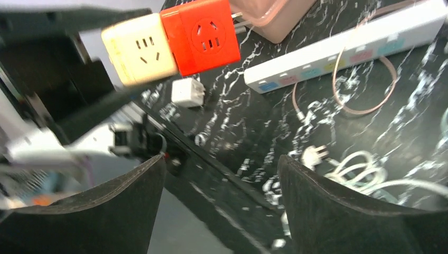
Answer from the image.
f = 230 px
the red cube adapter L/R: left
range to the power strip at (x=405, y=30) from gripper tips: 34.9 centimeters
